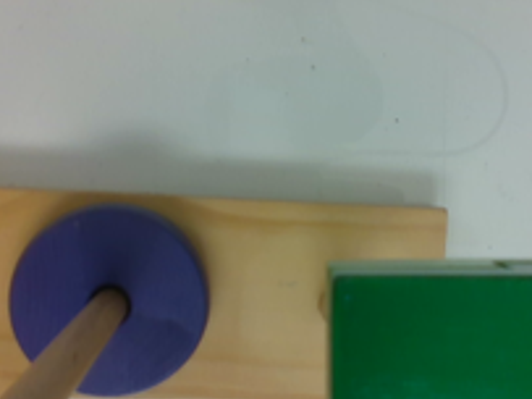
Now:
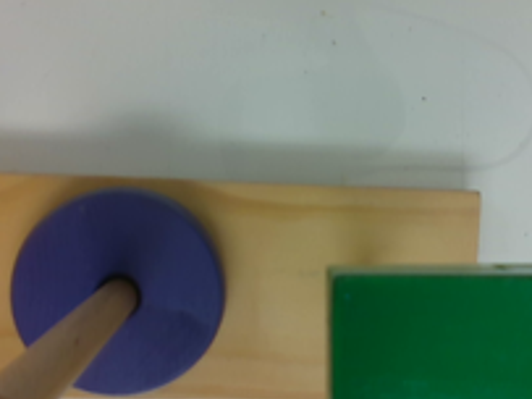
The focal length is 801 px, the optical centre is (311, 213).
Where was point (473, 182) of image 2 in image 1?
[440, 199]
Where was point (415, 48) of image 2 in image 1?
[389, 73]
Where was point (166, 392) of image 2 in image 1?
[154, 393]
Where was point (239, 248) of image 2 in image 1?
[223, 259]
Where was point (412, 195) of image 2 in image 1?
[384, 212]
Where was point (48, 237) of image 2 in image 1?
[44, 250]
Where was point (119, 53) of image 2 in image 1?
[111, 75]
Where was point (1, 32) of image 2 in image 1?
out of view
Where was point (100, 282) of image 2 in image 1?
[93, 292]
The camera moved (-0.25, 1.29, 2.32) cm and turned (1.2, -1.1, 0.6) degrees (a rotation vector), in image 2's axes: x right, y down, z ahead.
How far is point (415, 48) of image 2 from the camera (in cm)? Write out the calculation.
Match in image 1: (389, 73)
Lens distortion: small
Corrected for the turn = (389, 73) rotated by (-1.2, 1.1, -0.6) degrees = (403, 89)
Disparity in y = 89 − 48 = 41 px
Pixels from centre = 89 − 213 = -124 px
Depth = (focal length × move down − pixels from centre × move ahead) ÷ disparity = (801 × 1.29 − (-124) × 2.32) ÷ 41 = (1033.29 − (-287.68)) ÷ 41 = 1320.97 ÷ 41 = 32.2 cm
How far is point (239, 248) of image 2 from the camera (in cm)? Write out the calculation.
Match in image 1: (223, 259)
Lens distortion: small
Corrected for the turn = (223, 259) rotated by (-1.2, 1.1, -0.6) degrees = (239, 277)
Disparity in y = 277 − 248 = 29 px
Pixels from centre = 277 − 213 = 64 px
Depth = (focal length × move down − pixels from centre × move ahead) ÷ disparity = (801 × 1.29 − 64 × 2.32) ÷ 29 = (1033.29 − 148.48) ÷ 29 = 884.81 ÷ 29 = 30.5 cm
